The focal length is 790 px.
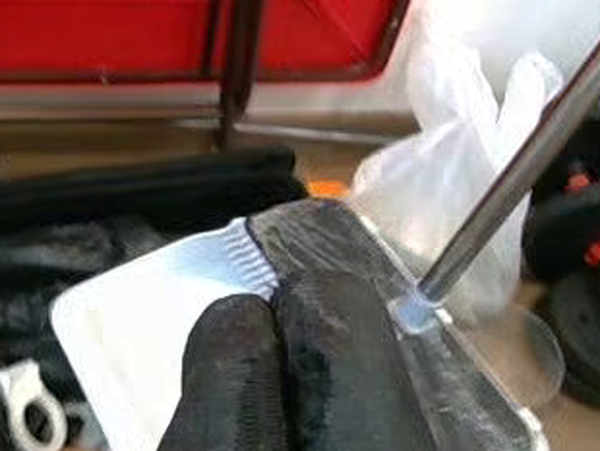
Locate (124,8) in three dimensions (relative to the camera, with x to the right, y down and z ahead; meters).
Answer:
(-0.217, -0.271, 0.952)

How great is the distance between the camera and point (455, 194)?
1.11m

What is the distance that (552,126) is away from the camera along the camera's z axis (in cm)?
43.7

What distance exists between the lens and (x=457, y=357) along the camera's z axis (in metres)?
0.55

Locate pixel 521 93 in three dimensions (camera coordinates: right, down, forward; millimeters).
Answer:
(300, -179, 1079)

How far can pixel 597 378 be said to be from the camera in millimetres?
1084

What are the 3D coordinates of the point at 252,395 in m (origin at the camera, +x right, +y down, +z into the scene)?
(-0.004, 0.016, 0.073)

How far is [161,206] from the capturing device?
0.81 metres

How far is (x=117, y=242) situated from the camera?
2.576ft

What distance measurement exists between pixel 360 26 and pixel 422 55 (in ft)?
0.37

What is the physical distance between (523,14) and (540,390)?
1.841 ft

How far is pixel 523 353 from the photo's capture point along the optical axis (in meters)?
1.12

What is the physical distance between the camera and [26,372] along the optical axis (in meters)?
0.77

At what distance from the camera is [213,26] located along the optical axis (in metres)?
0.99

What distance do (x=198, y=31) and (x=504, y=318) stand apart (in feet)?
1.92

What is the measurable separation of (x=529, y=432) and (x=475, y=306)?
608 millimetres

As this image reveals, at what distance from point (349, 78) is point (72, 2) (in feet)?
1.32

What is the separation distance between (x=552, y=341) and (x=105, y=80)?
702 millimetres
